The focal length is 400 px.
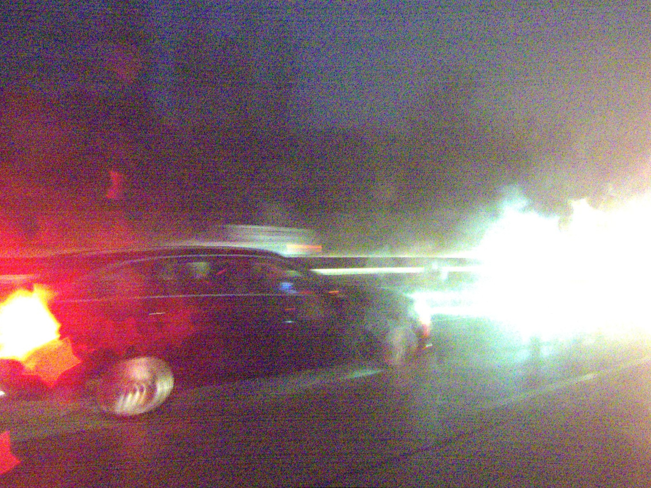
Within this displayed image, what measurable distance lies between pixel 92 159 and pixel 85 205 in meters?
4.05

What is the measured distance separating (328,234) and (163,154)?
1303 centimetres

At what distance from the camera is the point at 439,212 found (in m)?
35.0

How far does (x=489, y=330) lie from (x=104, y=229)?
69.3ft

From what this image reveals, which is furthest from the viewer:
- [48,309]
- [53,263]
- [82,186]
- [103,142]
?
[82,186]

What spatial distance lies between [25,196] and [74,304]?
77.4ft

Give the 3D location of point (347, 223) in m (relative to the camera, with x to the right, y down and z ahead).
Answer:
(1.61, -1.42, 28.05)

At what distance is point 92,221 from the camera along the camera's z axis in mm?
22993

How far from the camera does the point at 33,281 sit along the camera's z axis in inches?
135

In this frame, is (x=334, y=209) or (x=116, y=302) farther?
(x=334, y=209)

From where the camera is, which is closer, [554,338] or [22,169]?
[554,338]

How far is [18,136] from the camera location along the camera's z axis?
853 inches

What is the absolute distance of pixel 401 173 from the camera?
119 feet

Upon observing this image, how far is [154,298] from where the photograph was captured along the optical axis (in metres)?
3.69

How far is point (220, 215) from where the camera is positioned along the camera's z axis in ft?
86.8

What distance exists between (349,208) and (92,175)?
18080 millimetres

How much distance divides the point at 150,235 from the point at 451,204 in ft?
88.7

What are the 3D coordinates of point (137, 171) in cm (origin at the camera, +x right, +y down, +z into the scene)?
(-1132, -421, 2501)

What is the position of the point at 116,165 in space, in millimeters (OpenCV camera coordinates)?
(-13078, -4754, 26007)

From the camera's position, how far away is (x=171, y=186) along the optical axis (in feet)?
85.8

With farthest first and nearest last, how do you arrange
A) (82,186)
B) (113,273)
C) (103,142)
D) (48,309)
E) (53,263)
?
(82,186) → (103,142) → (113,273) → (53,263) → (48,309)

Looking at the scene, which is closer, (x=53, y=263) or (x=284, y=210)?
(x=53, y=263)

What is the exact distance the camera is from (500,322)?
25.4ft
